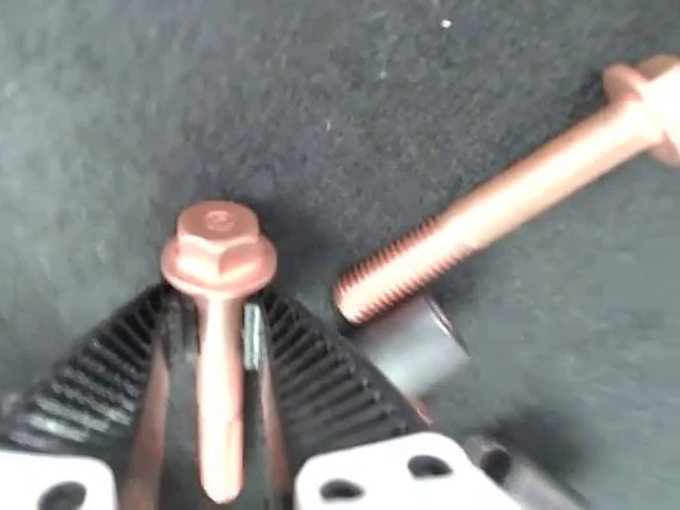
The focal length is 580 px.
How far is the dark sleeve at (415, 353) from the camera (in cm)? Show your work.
Physical span ≈ 2.0 cm
Edges: (387, 311), (436, 383)
Span in the image = √((436 − 387)² + (383 − 311)²) = 87 px
Distance from the camera = focal length × physical span ÷ span in the image = 580 × 2.0 ÷ 87 = 13.3 cm
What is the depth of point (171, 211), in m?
0.134
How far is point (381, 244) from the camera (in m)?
0.140
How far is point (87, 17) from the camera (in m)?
0.114
